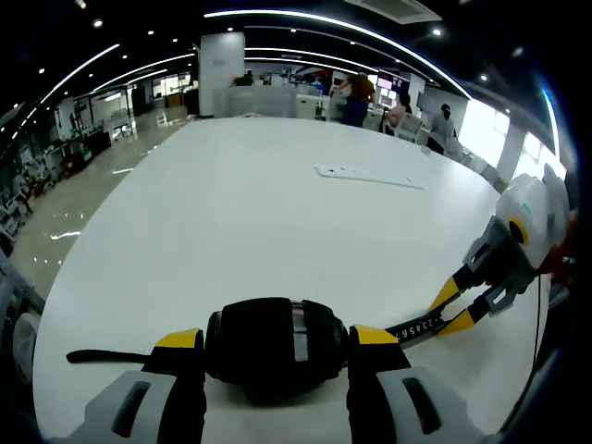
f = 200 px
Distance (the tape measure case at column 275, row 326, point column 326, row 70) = 246.8 inches
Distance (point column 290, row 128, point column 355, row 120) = 93.6 inches
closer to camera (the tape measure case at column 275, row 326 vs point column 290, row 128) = the tape measure case at column 275, row 326
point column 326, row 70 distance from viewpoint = 159.3 inches
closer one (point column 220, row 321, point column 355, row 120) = point column 220, row 321
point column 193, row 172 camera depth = 13.6 inches
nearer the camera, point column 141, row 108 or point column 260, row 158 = point column 260, row 158
